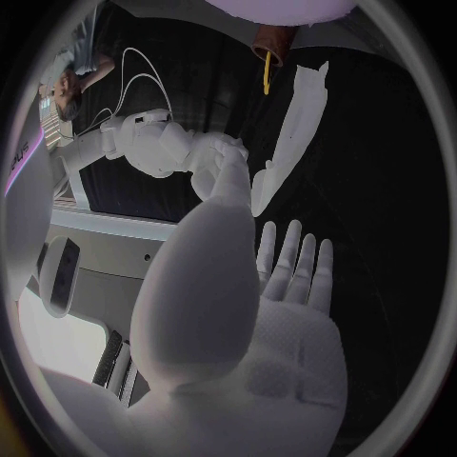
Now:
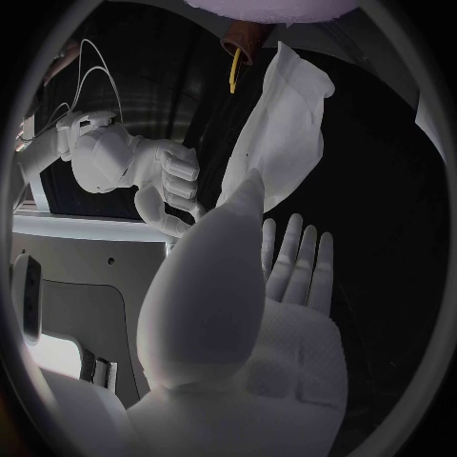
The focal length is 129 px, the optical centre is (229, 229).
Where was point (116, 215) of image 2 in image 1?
[154, 217]
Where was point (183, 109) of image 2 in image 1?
[217, 116]
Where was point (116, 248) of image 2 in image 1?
[152, 246]
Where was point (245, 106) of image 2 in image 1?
[276, 109]
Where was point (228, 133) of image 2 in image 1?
[261, 138]
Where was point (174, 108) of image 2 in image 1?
[208, 116]
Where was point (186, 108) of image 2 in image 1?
[219, 115]
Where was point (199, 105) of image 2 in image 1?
[232, 112]
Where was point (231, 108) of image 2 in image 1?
[263, 112]
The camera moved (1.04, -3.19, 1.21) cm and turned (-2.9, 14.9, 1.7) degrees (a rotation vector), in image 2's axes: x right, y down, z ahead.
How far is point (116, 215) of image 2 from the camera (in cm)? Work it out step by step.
Match in image 1: (154, 217)
Lens distortion: too large to triangulate
Depth by eye ≈ 127.1 cm
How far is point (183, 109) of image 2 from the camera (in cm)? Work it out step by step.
Match in image 1: (217, 116)
Lens distortion: too large to triangulate
Depth by eye ≈ 87.1 cm
